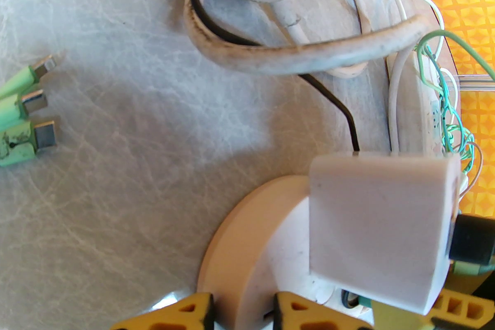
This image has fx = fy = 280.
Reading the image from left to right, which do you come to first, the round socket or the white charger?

the round socket

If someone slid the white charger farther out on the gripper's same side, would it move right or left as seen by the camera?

right

